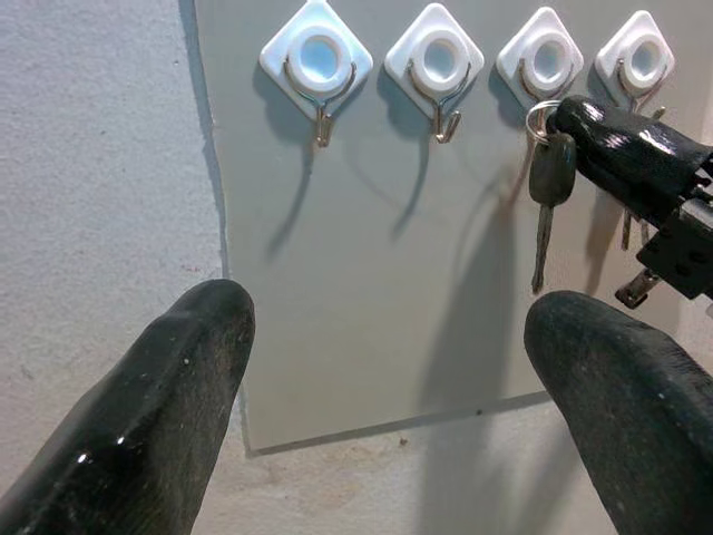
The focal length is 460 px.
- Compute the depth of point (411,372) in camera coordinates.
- Roughly 26.5 centimeters from the viewpoint.
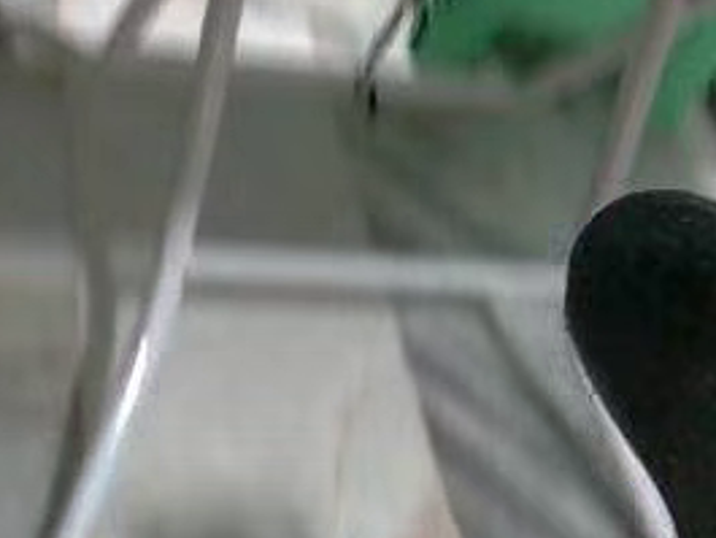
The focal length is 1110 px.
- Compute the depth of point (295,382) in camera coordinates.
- Roughly 92.3 centimeters from the viewpoint.
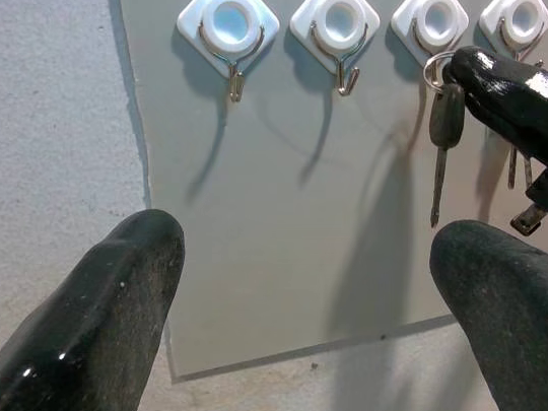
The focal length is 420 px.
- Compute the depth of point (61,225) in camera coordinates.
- Roughly 22.0 centimeters from the viewpoint.
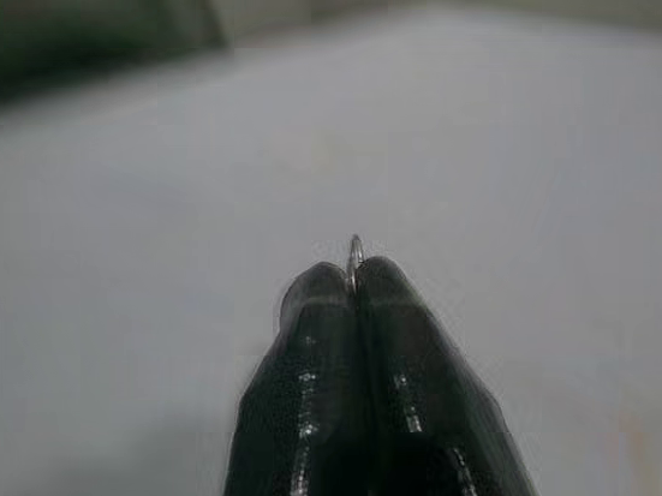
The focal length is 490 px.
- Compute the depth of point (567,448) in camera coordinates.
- Roughly 14.5 centimeters from the viewpoint.
